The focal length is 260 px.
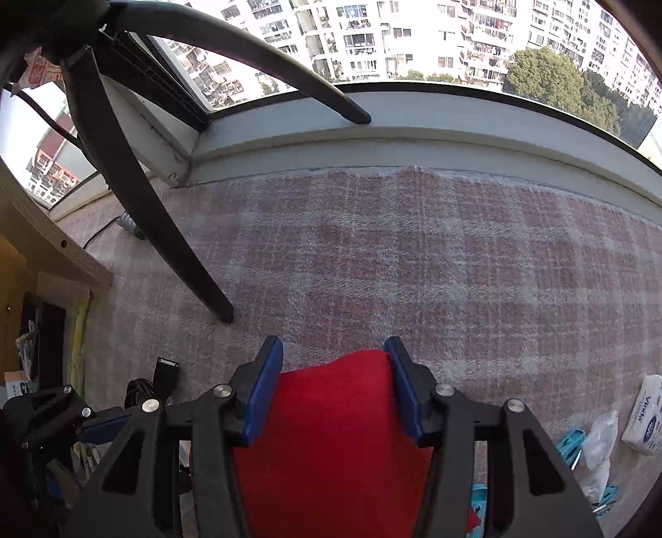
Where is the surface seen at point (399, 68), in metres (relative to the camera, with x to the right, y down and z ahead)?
(0.049, -0.150, 0.134)

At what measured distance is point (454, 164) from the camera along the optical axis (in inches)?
5.57

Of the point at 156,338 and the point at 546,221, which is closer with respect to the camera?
the point at 546,221

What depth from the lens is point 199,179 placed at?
190mm

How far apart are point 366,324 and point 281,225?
0.260ft

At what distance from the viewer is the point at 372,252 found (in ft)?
0.448

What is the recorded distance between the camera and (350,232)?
0.143m

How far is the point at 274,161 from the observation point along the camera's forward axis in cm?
17.3

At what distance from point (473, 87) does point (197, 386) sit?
0.924 feet

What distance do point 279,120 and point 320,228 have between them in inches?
3.95

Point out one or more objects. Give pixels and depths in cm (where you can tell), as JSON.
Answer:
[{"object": "sill", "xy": [413, 120], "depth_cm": 14.4}, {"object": "plaid cloth", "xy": [413, 269], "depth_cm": 12.9}, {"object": "buildings", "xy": [413, 32]}]

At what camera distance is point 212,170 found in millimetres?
189

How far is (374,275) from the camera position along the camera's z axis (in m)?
0.133

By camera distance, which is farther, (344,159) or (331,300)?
(344,159)

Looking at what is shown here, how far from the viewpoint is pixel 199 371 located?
0.138 metres

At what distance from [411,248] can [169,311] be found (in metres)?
0.167

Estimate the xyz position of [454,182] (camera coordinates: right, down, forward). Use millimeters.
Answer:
(76, -58, 138)
